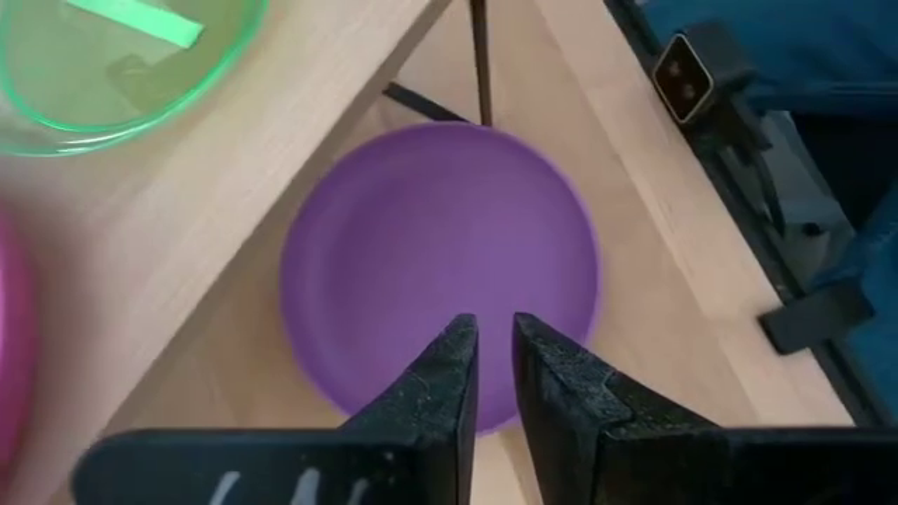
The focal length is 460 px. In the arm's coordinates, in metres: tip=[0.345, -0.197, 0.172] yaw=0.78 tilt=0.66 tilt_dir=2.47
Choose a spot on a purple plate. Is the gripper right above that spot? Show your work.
Purple plate: at (437, 253)
Where the gripper would land: (498, 375)
Gap right in the picture ≈ -0.036 m
Gap up in the picture ≈ 0.077 m
Picture right, in the arm's axes = (cos(yaw), sin(yaw)) = (cos(0.78), sin(0.78)) = (0.711, 0.703)
Picture up, in the arm's axes = (-sin(yaw), cos(yaw)) = (-0.703, 0.711)
Move = gap right · picture right + gap up · picture up = -0.036 · (0.711, 0.703) + 0.077 · (-0.703, 0.711) = (-0.080, 0.029) m
Goal = tip + move = (0.345, -0.197) + (-0.080, 0.029) = (0.265, -0.168) m
Distance to move = √((-0.080)² + 0.029²) = 0.085 m
Lined up (within 0.02 m)? 0.085 ≥ 0.02, so no
